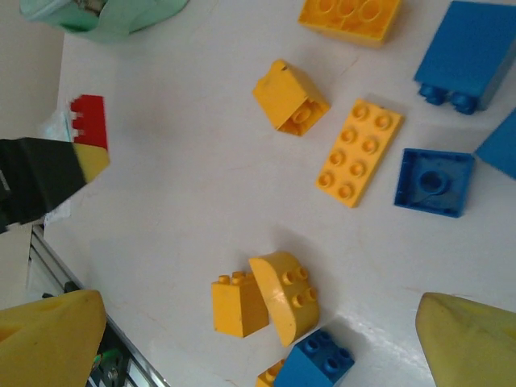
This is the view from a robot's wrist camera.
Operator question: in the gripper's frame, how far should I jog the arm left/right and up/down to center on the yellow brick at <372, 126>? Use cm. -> Aligning the claw with the yellow brick at <372, 126> in the tool frame takes 6.8 cm right and 2.2 cm up.
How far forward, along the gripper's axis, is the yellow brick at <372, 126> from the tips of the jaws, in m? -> Projected onto the approach axis, the distance from the fingertips to the yellow brick at <372, 126> comes to 0.123 m.
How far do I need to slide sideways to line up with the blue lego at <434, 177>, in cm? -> The lateral offset of the blue lego at <434, 177> from the gripper fingertips is 9.1 cm right.
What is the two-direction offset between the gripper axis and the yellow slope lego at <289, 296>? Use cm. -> The in-plane displacement from the gripper axis to the yellow slope lego at <289, 296> amounts to 1.9 cm right and 8.3 cm down.
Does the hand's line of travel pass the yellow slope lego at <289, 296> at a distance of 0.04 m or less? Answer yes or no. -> no
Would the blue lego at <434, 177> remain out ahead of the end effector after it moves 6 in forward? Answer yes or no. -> no
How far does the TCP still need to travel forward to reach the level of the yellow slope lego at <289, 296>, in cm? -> The approach depth from the fingertips to the yellow slope lego at <289, 296> is about 8.8 cm.
